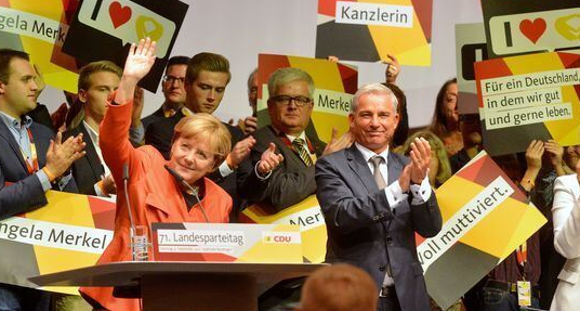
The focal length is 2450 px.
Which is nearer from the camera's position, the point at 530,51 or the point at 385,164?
the point at 385,164

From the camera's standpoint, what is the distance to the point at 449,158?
1327 centimetres

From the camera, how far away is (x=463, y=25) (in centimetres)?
1361

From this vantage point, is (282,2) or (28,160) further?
(282,2)

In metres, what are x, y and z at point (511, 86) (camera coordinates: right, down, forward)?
(1.14, -0.36, 12.62)

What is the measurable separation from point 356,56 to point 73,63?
1871 mm

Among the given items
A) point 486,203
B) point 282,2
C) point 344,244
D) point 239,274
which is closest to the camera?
point 239,274

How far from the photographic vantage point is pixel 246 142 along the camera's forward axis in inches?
432

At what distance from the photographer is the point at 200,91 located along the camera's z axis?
12342mm

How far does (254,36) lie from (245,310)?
26.1 feet

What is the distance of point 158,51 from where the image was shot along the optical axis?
12.8 m

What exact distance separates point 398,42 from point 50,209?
10.9 feet

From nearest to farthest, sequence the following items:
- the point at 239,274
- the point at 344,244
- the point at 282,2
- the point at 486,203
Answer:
1. the point at 239,274
2. the point at 344,244
3. the point at 486,203
4. the point at 282,2

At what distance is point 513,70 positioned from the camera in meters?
12.6

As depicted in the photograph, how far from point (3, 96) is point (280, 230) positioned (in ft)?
10.8

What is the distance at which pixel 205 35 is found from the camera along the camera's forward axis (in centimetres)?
1580

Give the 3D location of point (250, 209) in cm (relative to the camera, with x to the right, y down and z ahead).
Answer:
(-18, 25, 1139)

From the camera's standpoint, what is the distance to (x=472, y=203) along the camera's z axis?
1177 cm

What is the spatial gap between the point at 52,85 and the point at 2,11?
49 centimetres

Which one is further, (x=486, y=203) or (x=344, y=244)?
(x=486, y=203)

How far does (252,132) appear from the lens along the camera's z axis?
1211 cm

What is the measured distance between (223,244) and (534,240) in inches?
206

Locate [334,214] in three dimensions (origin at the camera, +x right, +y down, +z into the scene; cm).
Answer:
(18, 23, 977)
